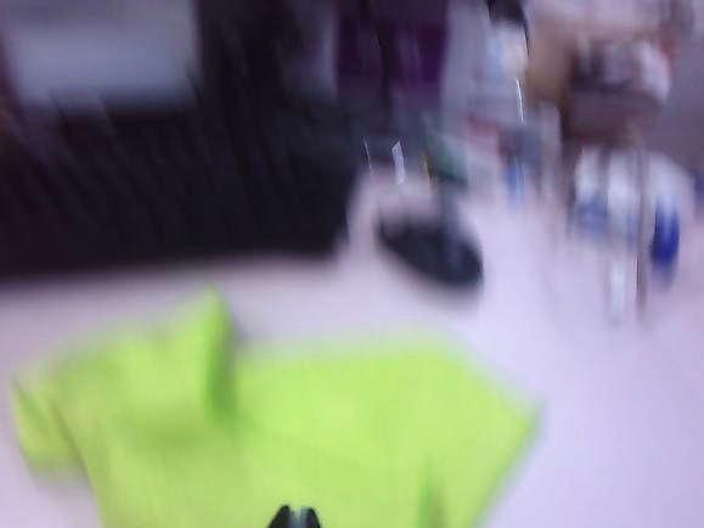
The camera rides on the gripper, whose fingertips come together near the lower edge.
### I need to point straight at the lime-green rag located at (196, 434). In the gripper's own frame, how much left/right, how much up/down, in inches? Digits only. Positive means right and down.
(-2.6, 4.3)

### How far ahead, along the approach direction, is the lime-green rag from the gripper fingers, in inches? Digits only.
5.3

